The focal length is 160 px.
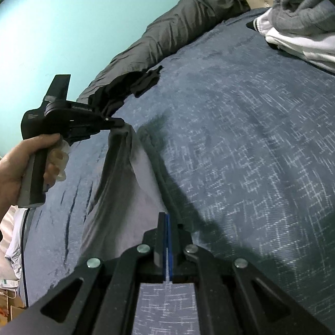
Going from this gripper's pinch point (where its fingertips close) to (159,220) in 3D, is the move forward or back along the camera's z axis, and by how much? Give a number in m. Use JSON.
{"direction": "back", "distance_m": 0.019}

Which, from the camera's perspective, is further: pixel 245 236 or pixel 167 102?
pixel 167 102

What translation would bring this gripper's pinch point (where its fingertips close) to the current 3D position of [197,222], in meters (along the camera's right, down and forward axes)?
(0.030, 0.009, 0.020)

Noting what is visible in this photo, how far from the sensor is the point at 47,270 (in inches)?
13.41

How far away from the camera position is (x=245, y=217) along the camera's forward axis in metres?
0.114

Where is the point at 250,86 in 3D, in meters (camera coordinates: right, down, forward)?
(0.123, -0.124, 0.191)

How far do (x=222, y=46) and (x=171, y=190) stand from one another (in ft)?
1.458

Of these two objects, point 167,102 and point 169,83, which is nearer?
point 167,102

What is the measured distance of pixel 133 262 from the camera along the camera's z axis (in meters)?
0.064

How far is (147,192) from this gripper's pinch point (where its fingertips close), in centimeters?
6.9

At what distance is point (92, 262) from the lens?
6.0cm

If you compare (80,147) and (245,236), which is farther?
(80,147)

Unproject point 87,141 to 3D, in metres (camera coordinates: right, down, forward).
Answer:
(-0.386, -0.130, 0.693)

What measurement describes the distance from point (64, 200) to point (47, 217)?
0.251 meters

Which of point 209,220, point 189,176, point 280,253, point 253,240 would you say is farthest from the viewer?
point 189,176

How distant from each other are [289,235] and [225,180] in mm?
83

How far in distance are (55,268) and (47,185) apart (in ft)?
1.109

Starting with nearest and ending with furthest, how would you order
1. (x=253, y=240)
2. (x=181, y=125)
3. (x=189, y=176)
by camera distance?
(x=253, y=240) < (x=189, y=176) < (x=181, y=125)

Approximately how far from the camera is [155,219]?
165 mm

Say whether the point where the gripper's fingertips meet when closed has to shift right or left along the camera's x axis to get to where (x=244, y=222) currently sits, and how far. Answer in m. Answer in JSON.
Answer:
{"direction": "right", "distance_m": 0.062}

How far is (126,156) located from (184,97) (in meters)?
0.172

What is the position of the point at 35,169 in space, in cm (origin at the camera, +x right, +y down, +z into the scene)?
(-17.8, 0.0, 15.9)

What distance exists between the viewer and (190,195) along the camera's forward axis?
0.172 metres

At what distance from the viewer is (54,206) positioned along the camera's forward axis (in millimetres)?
547

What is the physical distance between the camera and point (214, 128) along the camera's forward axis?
19.9 centimetres

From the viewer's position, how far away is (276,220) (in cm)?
9.2

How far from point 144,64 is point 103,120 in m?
0.615
